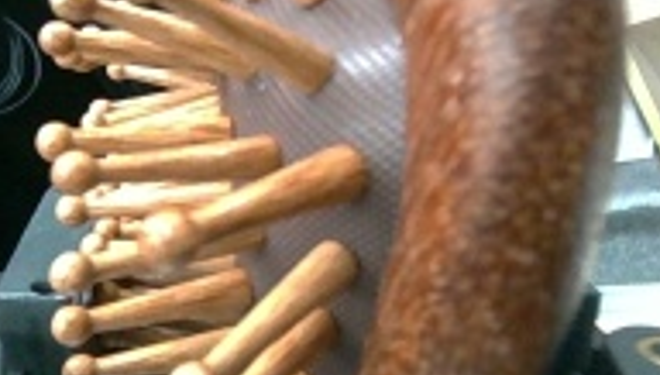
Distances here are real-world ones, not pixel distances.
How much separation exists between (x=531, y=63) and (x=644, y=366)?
3.8 cm

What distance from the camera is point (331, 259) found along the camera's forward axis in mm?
75

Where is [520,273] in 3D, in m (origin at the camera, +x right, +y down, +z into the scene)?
(0.014, 0.007, 0.061)

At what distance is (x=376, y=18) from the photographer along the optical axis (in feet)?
0.24

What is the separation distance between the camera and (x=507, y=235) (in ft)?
0.20

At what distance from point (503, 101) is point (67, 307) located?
5.2 cm

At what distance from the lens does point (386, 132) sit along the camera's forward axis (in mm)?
72

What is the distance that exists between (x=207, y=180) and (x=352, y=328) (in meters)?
0.02

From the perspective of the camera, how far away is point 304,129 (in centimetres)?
7.9

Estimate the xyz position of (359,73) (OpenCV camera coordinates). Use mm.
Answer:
(3, -11, 74)

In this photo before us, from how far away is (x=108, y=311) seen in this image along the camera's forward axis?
0.08 m

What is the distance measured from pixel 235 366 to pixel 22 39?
4.710 ft

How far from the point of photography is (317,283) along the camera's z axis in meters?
0.07

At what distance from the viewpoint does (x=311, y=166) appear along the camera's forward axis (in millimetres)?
74

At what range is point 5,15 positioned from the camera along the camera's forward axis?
1327mm

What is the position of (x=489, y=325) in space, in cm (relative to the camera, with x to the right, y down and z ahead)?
(1.2, 1.1, 6.2)

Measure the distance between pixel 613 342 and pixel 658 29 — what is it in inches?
60.33
